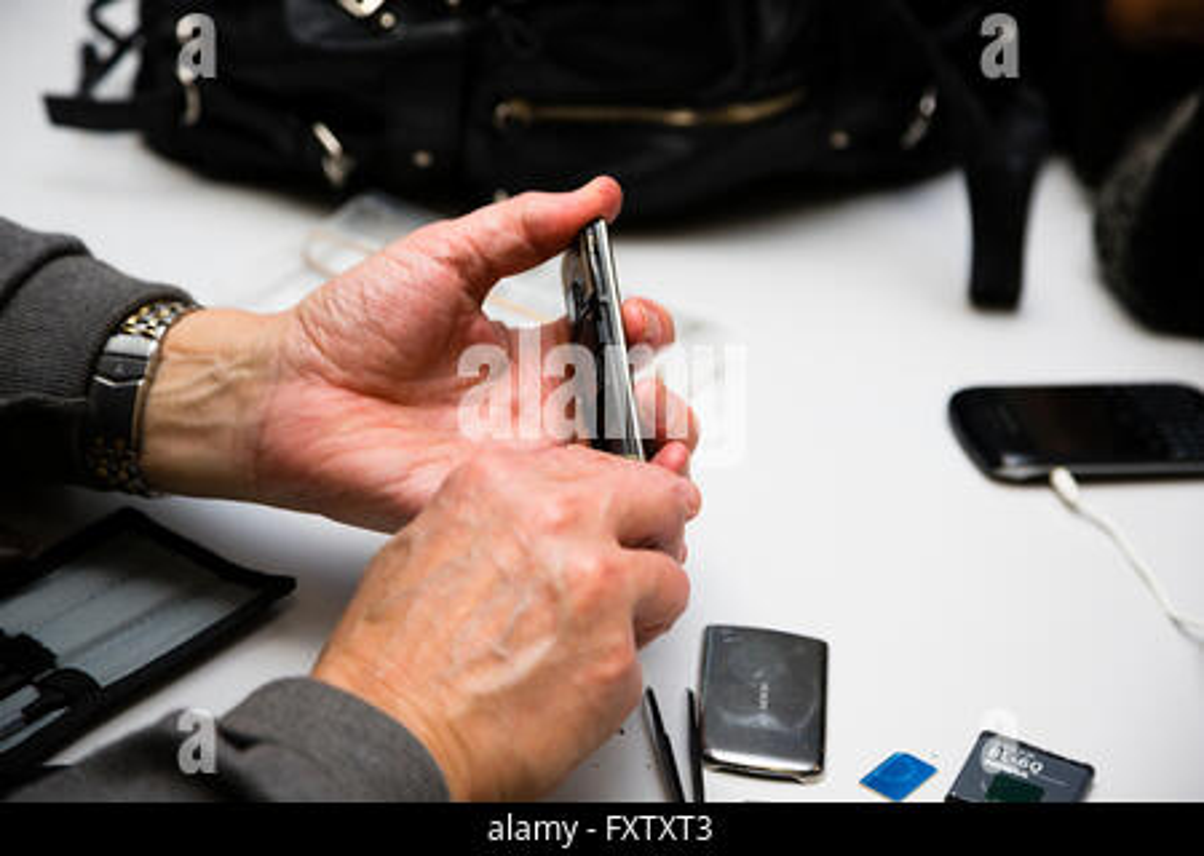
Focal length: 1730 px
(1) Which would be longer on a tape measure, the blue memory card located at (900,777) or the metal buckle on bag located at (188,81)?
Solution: The metal buckle on bag.
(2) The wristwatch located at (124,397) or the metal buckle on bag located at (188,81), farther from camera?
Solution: The metal buckle on bag.
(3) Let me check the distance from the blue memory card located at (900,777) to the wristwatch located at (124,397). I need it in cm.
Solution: 32 cm.
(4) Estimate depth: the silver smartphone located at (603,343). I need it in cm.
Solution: 60 cm.
